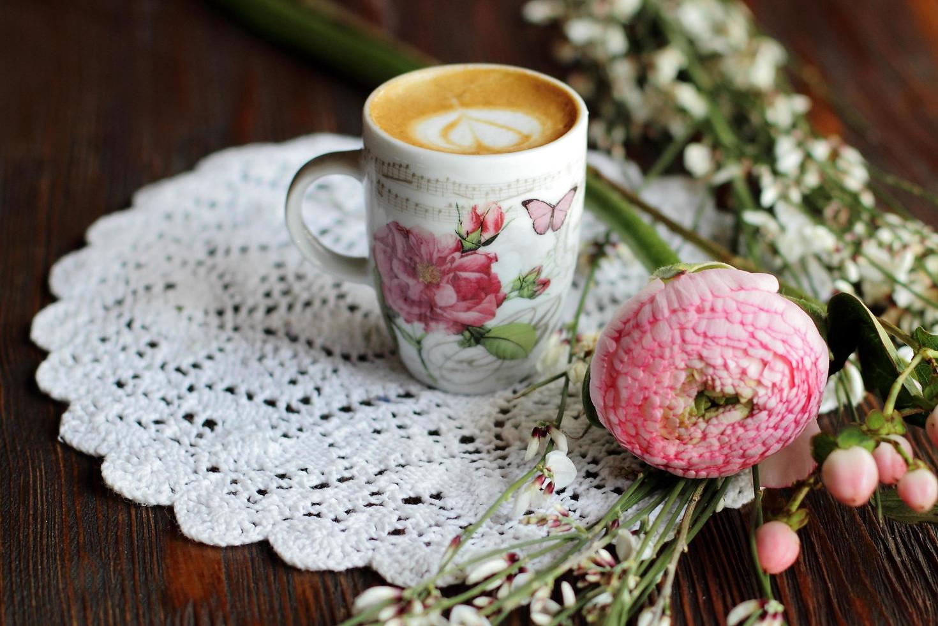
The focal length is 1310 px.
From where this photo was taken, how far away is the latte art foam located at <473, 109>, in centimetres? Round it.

46 cm.

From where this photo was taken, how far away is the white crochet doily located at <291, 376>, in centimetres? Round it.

48 cm.

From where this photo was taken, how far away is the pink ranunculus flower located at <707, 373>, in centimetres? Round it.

38 cm.

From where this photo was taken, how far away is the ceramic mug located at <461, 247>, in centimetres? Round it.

43 cm.

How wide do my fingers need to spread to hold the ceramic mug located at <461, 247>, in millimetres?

101 mm.

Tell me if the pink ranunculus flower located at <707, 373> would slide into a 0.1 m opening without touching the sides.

Yes.

